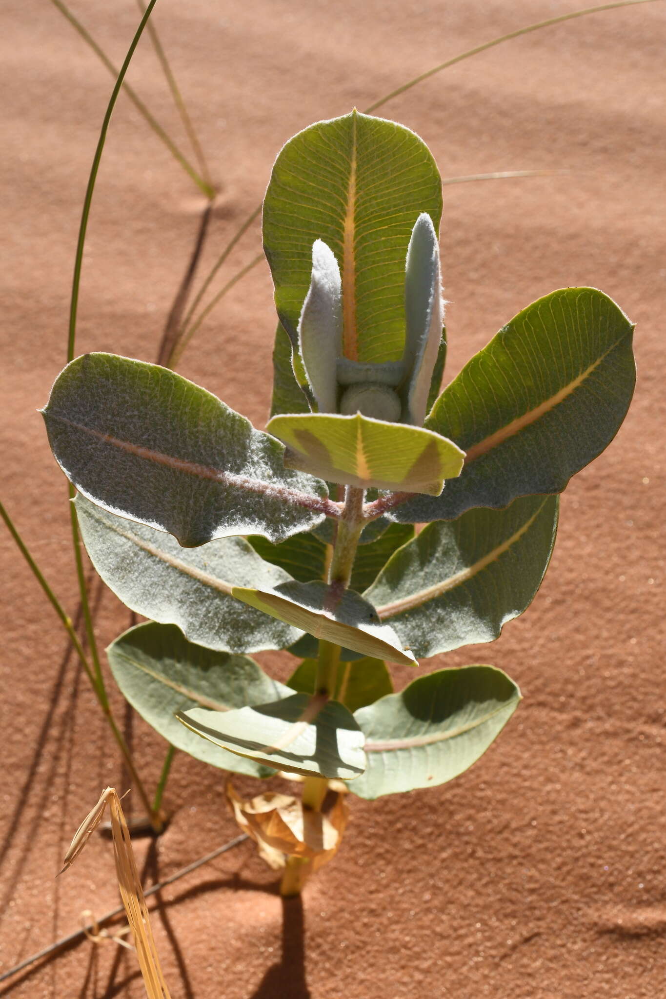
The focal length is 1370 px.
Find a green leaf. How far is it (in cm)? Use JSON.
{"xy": [173, 453], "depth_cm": 53.5}
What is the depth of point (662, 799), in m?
0.757
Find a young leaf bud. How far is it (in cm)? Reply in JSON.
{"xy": [422, 316], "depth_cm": 49.2}
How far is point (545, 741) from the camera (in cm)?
78.9
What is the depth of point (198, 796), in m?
0.788
